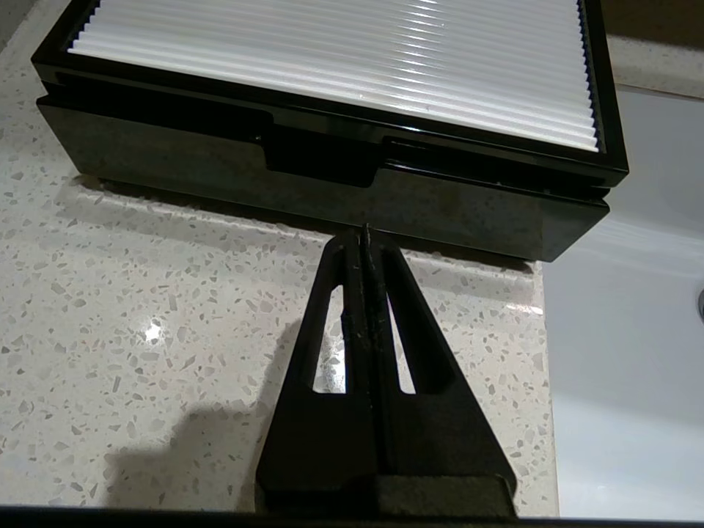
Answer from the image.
the handle notch near (320, 152) depth (from camera) = 7.0 inches
the spot at pixel (664, 31) distance from the handle notch near (320, 152) = 11.6 inches
the spot at pixel (28, 459) depth = 6.2 inches
the spot at pixel (515, 82) or the spot at pixel (80, 463) in front = the spot at pixel (80, 463)
farther one between the spot at pixel (664, 31) and the spot at pixel (548, 151) = the spot at pixel (664, 31)
